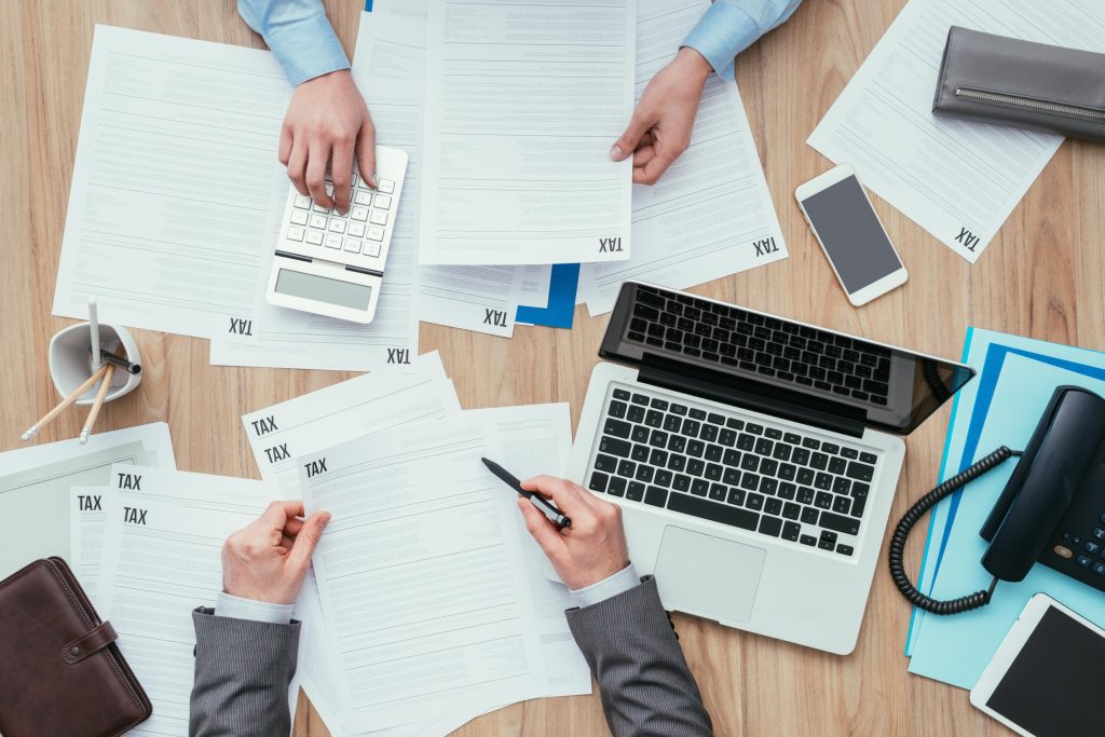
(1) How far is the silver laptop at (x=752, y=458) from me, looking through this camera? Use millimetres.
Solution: The z-distance from the camera to the silver laptop at (x=752, y=458) is 1101 millimeters.
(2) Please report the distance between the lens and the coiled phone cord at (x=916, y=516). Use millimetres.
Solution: The coiled phone cord at (x=916, y=516) sits 1119 millimeters from the camera.
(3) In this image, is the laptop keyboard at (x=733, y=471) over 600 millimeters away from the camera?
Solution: Yes
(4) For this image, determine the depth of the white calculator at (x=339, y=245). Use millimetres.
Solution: The distance from the camera to the white calculator at (x=339, y=245) is 1106 millimeters.
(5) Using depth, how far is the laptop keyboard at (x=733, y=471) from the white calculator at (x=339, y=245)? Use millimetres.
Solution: In the real scene, the laptop keyboard at (x=733, y=471) and the white calculator at (x=339, y=245) are separated by 446 millimeters, point to point.
